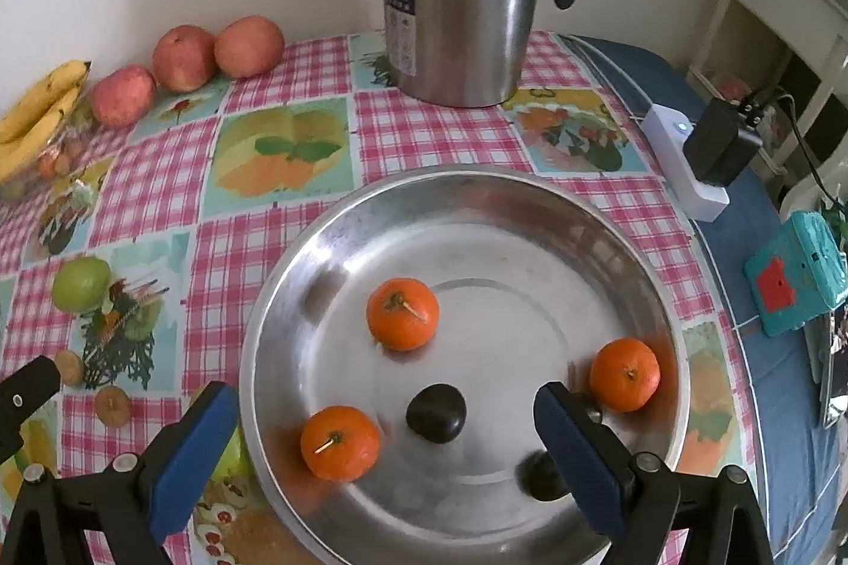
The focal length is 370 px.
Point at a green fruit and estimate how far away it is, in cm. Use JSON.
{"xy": [80, 285], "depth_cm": 19.6}
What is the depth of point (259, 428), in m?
0.150
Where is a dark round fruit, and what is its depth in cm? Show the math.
Position in the image: (436, 414)
Endpoints: (417, 434), (460, 392)
Span in the image = √((460 - 417)² + (434 - 392)²) = 60 px
True span ≈ 2.8 cm
Depth = focal length · true span / span in the image = 370 · 2.8 / 60 = 17.3 cm
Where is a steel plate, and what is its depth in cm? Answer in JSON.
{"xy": [532, 279], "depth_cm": 20.7}
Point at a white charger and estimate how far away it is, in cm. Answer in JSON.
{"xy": [665, 126], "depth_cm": 23.4}
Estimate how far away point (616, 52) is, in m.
0.337
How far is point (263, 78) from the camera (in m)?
0.321
